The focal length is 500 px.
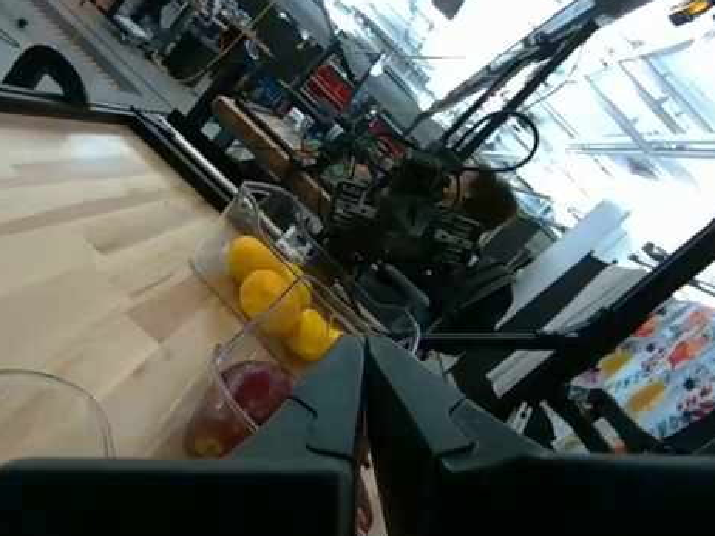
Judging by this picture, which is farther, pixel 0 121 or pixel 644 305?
pixel 644 305

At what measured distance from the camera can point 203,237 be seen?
62.3 centimetres

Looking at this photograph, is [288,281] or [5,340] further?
[288,281]

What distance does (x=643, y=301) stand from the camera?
74.5cm

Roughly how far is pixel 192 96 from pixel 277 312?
5329mm

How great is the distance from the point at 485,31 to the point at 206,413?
5.221m

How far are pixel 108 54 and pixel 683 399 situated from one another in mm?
4856

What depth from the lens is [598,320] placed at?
76.3 centimetres

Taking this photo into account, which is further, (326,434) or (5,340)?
(5,340)

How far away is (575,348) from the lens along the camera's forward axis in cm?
77.5

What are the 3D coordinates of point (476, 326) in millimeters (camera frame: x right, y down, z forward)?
(529, 265, 2292)

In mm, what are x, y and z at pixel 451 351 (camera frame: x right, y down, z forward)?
(144, 129, 787)

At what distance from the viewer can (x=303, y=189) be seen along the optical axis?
69.06 inches

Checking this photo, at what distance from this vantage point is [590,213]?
15.847ft

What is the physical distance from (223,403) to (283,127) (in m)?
1.984

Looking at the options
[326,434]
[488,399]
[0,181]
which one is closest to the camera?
[326,434]

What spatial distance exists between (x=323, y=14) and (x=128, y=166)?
510.2 cm

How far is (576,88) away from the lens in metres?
4.971

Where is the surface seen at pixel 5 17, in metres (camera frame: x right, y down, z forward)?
(-2.309, -1.643, 3.103)

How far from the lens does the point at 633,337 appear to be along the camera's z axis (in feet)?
11.376

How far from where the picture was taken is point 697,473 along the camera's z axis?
0.037 meters

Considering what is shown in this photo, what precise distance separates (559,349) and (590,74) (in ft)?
15.247

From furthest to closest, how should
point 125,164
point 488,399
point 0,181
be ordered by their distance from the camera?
point 488,399, point 125,164, point 0,181
